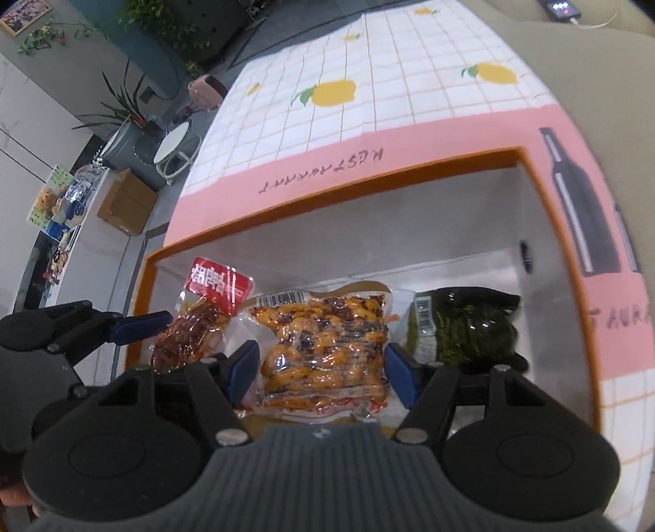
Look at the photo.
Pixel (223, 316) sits 19 cm from the camera.
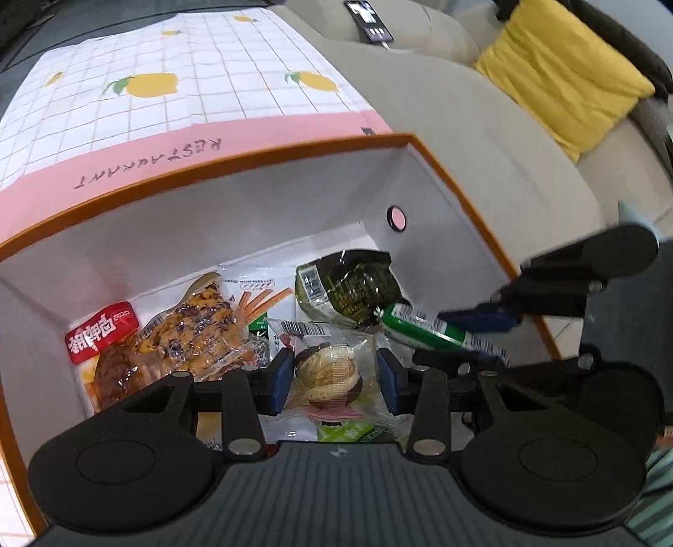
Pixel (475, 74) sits 68 cm from the camera.
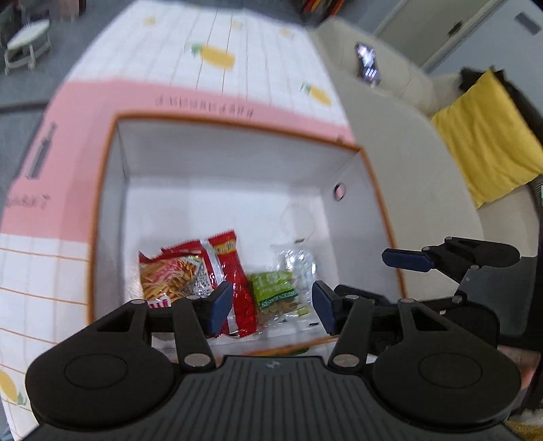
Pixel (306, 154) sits 30 cm from the camera.
